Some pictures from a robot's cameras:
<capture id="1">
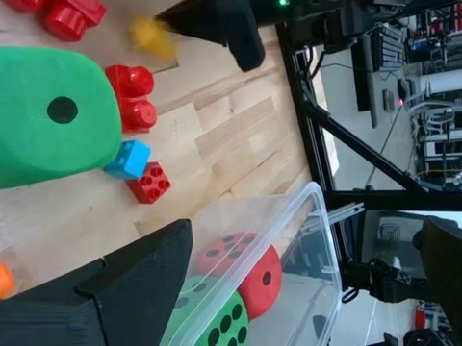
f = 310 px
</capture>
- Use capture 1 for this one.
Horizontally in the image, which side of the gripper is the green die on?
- left
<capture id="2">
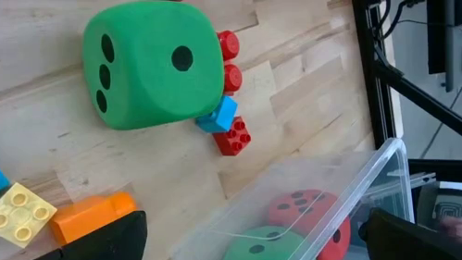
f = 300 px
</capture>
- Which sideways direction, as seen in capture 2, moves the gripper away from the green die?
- right
